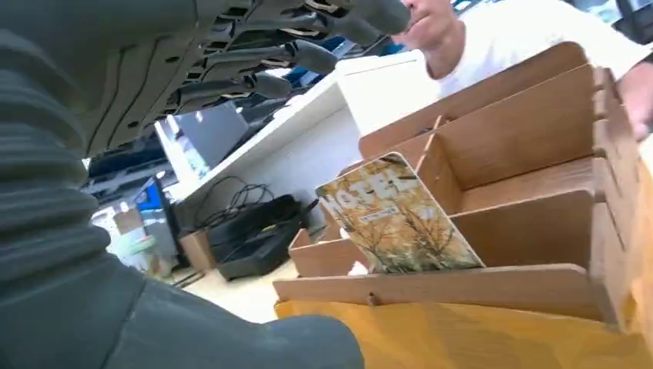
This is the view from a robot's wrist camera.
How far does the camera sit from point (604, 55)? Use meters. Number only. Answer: 0.563
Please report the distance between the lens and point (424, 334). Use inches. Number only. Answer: 6.0
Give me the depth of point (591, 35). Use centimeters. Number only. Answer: 57.1
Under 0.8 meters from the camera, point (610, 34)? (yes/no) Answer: Yes
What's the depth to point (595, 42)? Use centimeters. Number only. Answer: 56.9
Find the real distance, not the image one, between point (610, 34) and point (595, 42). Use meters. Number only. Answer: 0.023
